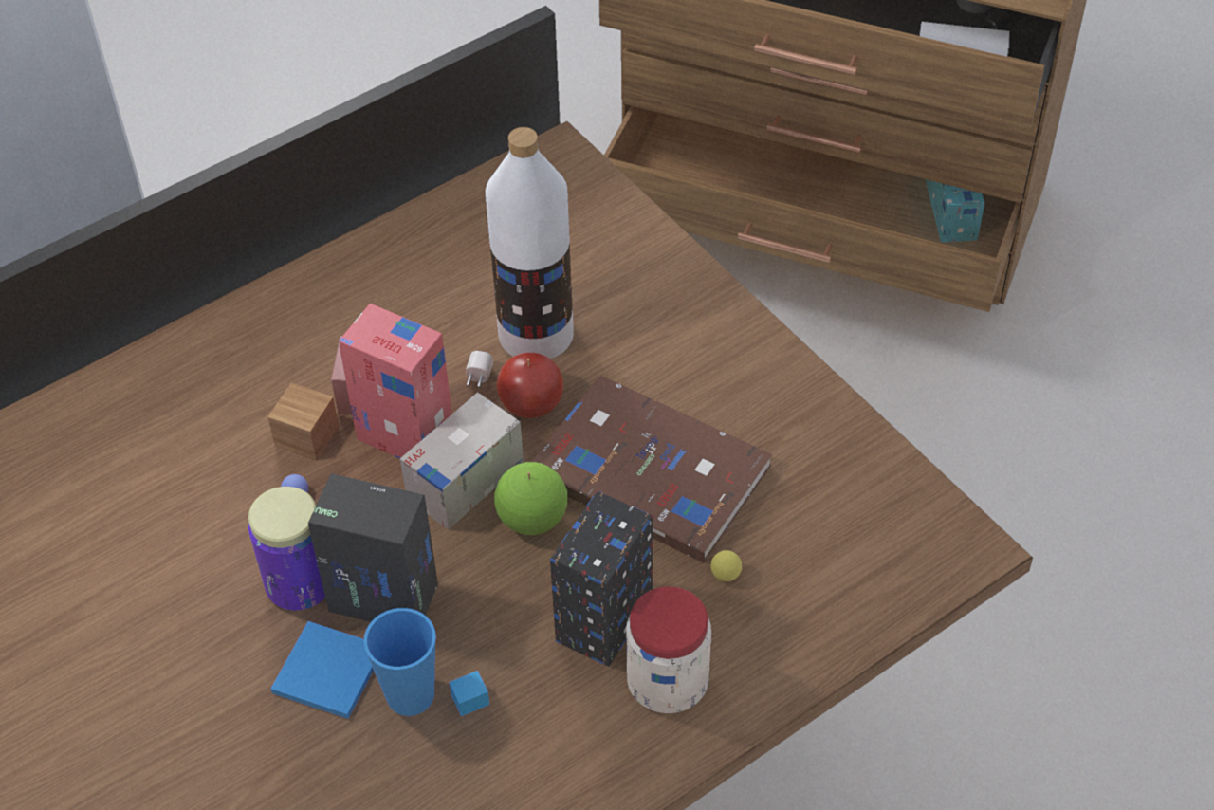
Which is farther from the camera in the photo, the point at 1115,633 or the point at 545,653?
the point at 1115,633

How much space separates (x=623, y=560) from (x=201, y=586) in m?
0.477

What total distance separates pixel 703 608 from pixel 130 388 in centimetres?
75.5

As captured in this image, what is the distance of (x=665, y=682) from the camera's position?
1.860m

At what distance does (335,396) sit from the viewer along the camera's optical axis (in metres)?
2.136

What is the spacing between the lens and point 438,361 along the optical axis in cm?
202.9

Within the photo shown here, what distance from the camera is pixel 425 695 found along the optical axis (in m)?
1.894

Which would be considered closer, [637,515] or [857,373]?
[637,515]

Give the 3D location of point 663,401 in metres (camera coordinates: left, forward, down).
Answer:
(-0.064, 2.165, -0.004)

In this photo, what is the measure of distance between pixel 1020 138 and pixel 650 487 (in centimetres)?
124.1

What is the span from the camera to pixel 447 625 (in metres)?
1.982

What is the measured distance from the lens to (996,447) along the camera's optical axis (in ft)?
10.272

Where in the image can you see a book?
(655, 465)

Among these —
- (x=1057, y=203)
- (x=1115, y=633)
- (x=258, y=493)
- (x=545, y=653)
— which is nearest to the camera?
(x=545, y=653)

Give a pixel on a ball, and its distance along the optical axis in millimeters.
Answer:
(726, 565), 1988 millimeters

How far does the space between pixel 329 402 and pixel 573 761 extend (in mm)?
500

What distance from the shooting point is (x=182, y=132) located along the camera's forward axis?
363.4 centimetres

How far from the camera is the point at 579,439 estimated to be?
6.914ft

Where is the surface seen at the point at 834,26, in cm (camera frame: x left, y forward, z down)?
(-34.0, 285.7, -56.7)
